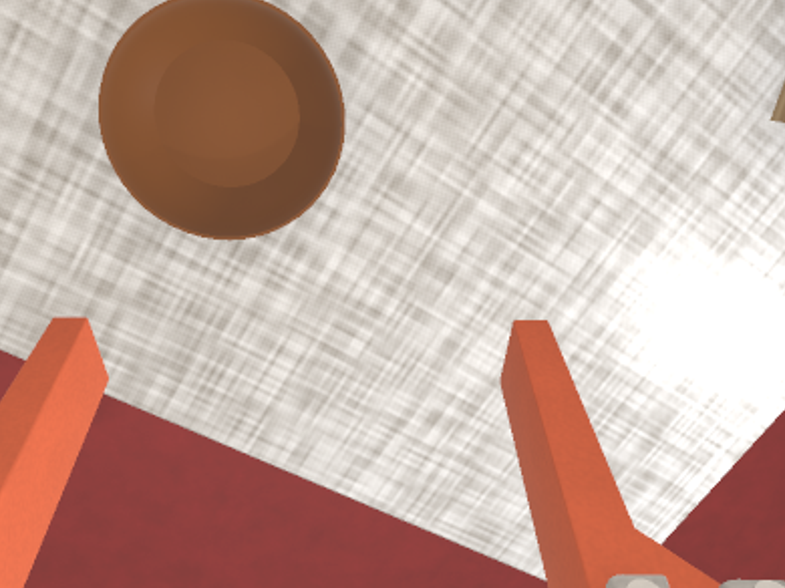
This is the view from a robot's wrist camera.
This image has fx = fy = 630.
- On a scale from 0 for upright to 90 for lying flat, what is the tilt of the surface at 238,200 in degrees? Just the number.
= 38
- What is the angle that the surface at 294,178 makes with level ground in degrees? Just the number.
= 55
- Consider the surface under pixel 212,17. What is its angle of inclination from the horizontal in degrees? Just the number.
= 57
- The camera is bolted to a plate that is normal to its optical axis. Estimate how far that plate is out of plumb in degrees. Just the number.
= 65
